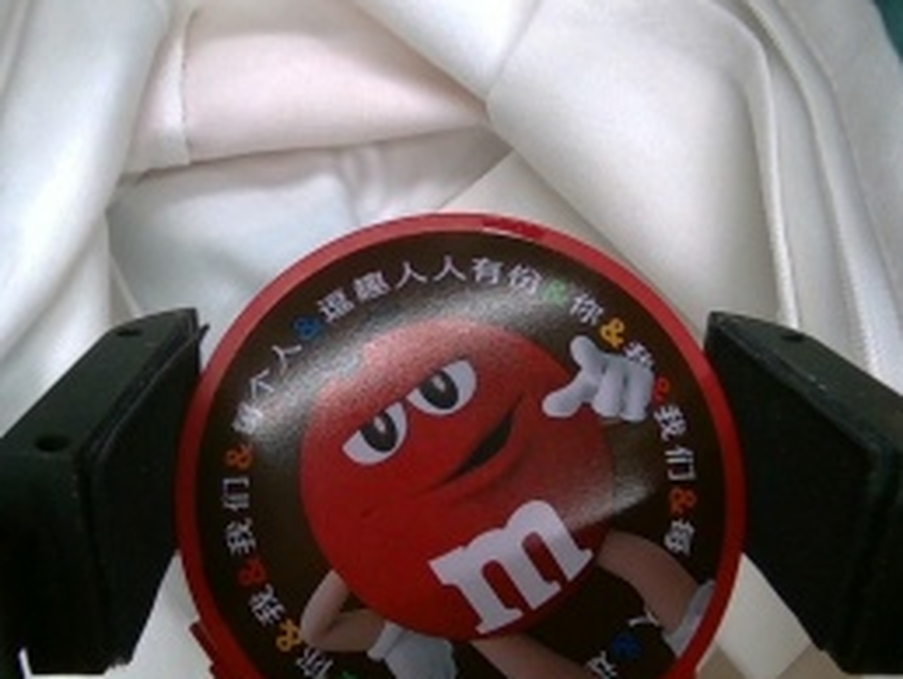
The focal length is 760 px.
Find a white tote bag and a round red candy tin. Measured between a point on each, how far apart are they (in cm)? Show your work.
White tote bag: at (148, 110), depth ≈ 20.8 cm
Round red candy tin: at (460, 512), depth ≈ 7.2 cm
Difference across the image ≈ 11.3 cm
Depth difference = 20.8 - 7.2 = 13.6 cm
Total distance = √(difference across the image² + depth difference²) = √(11.3² + 13.6²) = 17.7 cm
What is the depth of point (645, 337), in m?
0.075
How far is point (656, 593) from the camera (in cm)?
7.2
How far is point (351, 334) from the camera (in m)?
0.075
